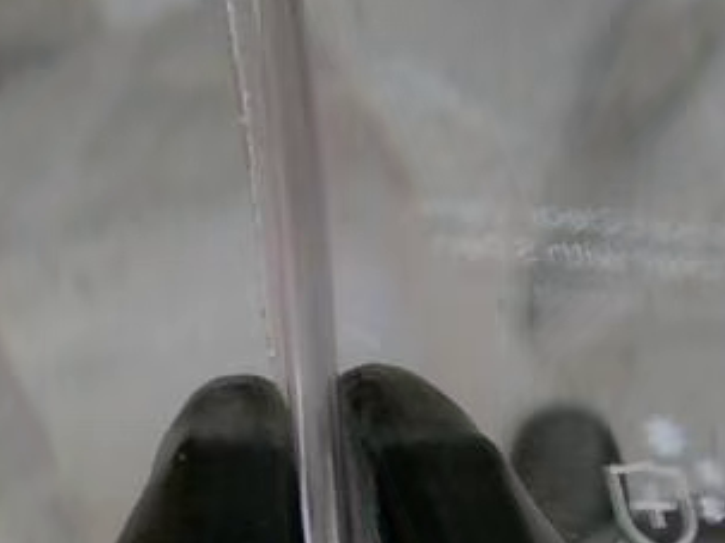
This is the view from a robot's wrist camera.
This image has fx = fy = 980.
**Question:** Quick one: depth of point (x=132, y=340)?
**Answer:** 759 mm

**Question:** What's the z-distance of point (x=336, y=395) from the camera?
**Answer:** 95 mm

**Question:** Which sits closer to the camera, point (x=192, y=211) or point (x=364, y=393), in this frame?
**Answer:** point (x=364, y=393)

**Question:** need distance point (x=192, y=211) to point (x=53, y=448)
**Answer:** 222 mm

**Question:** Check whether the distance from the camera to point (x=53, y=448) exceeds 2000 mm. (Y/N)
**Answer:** N

